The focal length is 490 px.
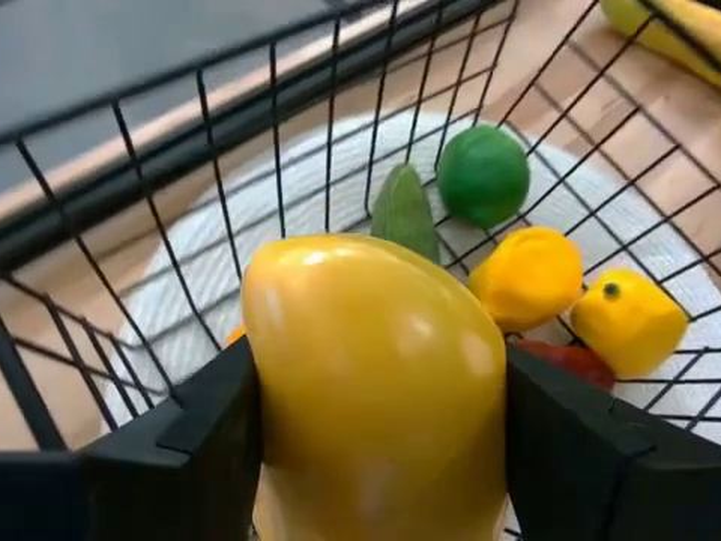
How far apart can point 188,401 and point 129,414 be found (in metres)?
0.171

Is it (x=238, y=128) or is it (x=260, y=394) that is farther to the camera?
(x=238, y=128)

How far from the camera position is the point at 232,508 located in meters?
0.075

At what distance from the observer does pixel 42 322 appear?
0.229m

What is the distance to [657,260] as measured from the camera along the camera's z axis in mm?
318

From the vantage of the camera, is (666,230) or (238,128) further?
(666,230)

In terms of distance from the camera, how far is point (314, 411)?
8.2 centimetres

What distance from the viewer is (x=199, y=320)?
244mm

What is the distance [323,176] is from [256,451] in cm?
22.4

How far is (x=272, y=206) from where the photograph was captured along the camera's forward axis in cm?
27.8

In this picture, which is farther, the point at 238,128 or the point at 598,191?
the point at 598,191

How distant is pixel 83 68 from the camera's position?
132.0 cm

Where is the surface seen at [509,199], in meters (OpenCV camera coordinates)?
(0.082, -0.039, 0.271)

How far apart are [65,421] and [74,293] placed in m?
0.063

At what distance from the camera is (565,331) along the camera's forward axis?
0.912 feet

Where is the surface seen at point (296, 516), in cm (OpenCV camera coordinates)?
(-1.2, 4.5, 8.7)

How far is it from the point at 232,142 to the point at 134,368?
14.0 cm

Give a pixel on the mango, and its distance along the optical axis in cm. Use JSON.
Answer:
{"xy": [373, 382], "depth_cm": 8.1}
